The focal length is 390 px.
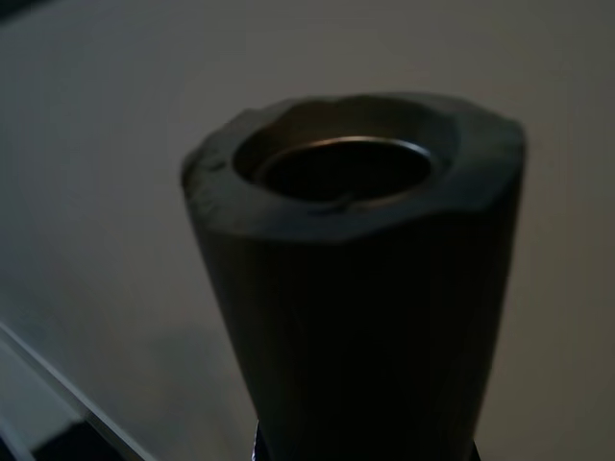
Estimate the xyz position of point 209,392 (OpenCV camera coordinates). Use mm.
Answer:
(-158, 267, 622)

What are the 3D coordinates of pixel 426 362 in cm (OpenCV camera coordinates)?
(2.4, 2.8, 8.0)

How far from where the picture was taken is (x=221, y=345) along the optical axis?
1.803 ft

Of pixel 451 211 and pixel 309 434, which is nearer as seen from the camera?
pixel 309 434

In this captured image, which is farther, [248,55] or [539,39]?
[248,55]

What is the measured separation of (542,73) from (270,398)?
235 millimetres

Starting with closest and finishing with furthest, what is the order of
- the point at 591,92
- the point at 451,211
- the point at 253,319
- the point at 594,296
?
the point at 253,319, the point at 451,211, the point at 591,92, the point at 594,296

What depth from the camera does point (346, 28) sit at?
0.284m

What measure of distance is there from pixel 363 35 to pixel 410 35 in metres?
0.036

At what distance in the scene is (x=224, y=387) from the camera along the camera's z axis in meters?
0.585

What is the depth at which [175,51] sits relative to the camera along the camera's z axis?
0.404 metres

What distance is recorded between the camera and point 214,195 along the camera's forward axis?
0.353 feet

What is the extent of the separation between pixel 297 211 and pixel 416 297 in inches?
1.11

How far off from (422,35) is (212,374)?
536 millimetres

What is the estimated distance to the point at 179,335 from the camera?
2.029ft

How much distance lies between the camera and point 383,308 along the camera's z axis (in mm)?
71

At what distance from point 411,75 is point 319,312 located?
0.241 metres

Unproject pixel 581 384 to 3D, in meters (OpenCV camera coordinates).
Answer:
(0.189, 0.111, 0.270)

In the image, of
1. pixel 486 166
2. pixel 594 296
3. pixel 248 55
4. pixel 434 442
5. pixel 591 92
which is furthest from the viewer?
pixel 248 55

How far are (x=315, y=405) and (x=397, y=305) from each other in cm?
2.5

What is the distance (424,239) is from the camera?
8.2 centimetres

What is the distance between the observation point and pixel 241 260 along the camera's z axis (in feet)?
0.239

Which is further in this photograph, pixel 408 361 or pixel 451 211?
pixel 451 211
